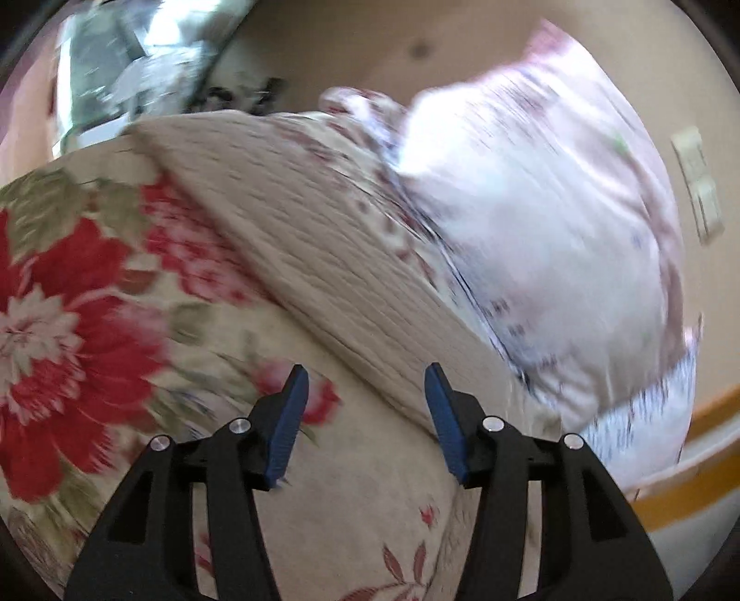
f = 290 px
what's the real distance the point at [438, 422] to the point at [496, 261]
(in centimetres)
=> 21.2
which of the point at [496, 261] and the point at [317, 221] does the camera see from farther away
=> point at [496, 261]
Verify: the point at [464, 211] has smaller depth from the camera than the point at [284, 367]. (yes/no)
=> no
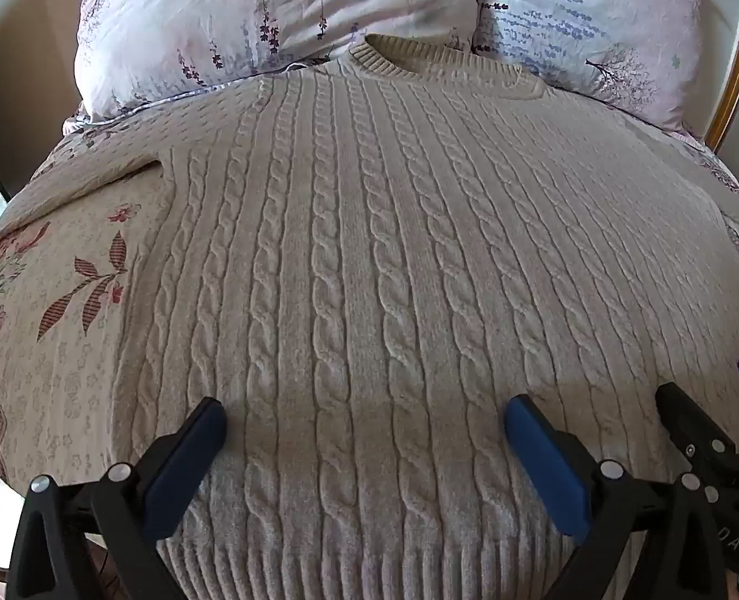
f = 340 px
what's the real distance the point at [173, 456] to the point at [154, 69]
(in centimetres)
=> 40.3
which of the point at [447, 533] and the point at [536, 339] does the camera see from farther away
=> point at [536, 339]
Verify: the point at [154, 69] has smaller depth from the camera than the point at [173, 456]. (yes/no)
=> no
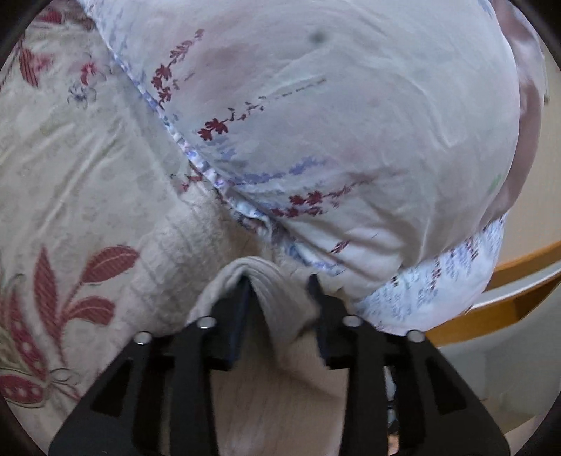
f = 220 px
what's the real distance the point at [263, 65] to the point at [394, 282]
(in centimetres)
=> 35.0
which of the point at [198, 293] and the point at [439, 249] does the camera see from farther away
=> point at [439, 249]
Verify: the point at [263, 65] has smaller depth from the camera than the point at [205, 220]. (yes/no)
=> yes
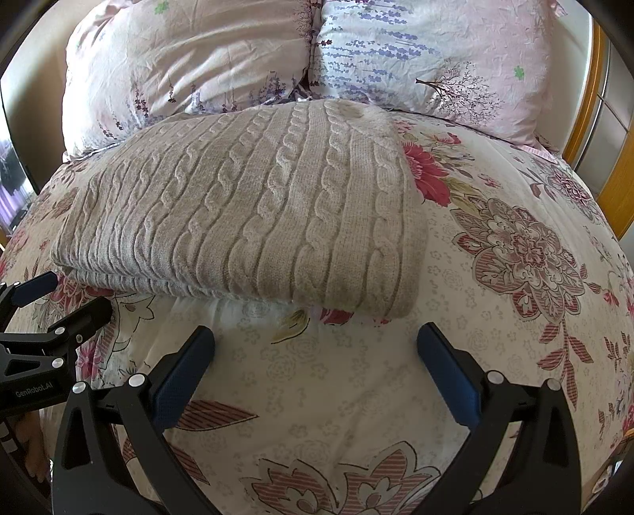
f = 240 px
what's the real distance the point at [457, 147] to the point at [470, 187]
(in centimetres)
=> 9.2
which of the point at [457, 147] and the point at [247, 218] does the camera see from farther away
=> point at [457, 147]
Verify: the point at [118, 177] has smaller depth from the camera than the point at [434, 361]. (yes/no)
=> no
